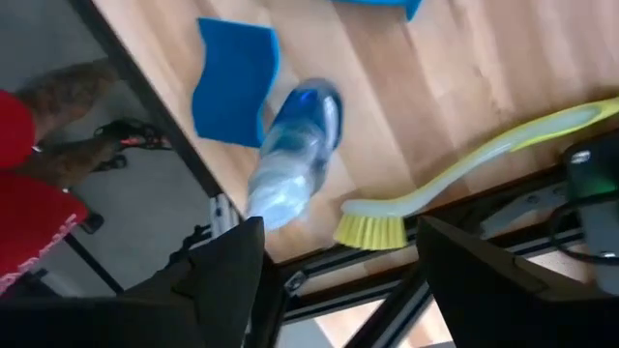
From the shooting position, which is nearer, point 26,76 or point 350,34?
point 350,34

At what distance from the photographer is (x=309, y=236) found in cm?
34.7

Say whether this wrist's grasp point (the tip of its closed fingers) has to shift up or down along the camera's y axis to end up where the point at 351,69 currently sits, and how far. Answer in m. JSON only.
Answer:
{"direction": "up", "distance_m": 0.108}

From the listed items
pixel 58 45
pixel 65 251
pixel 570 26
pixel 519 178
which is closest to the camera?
pixel 570 26

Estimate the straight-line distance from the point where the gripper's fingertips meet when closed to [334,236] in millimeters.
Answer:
235

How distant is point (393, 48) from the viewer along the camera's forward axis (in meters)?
0.255

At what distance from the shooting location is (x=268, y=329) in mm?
333

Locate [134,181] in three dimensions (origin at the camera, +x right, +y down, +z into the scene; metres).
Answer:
(-0.826, 0.032, 1.418)

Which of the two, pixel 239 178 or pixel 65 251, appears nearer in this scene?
pixel 239 178

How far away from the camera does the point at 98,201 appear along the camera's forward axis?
1505mm

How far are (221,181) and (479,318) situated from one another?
11.72 inches

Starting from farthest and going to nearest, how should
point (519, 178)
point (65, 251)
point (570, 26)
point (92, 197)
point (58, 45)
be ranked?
point (65, 251)
point (92, 197)
point (58, 45)
point (519, 178)
point (570, 26)

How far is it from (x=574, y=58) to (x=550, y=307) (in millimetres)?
268

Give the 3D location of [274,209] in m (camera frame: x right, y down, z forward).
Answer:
(-0.020, 0.016, 0.147)

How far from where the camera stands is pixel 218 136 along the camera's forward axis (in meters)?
0.300

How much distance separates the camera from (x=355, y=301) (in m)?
0.354

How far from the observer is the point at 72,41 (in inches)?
45.77

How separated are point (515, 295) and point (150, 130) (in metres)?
1.424

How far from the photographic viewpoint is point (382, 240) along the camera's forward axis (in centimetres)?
31.7

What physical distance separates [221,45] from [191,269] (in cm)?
24.1

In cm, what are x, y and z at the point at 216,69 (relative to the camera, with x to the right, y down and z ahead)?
(-8.8, -9.3, 27.4)

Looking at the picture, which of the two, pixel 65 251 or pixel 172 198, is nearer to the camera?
pixel 172 198

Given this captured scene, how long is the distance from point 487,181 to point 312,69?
19.1 cm

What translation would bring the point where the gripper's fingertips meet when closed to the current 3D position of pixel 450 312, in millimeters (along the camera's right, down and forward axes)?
(26, 19, -24)

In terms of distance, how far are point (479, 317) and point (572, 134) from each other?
26.6cm

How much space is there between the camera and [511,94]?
0.838 feet

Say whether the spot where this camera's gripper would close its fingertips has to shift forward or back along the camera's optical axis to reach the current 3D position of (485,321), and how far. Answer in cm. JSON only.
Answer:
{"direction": "back", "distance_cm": 3.9}
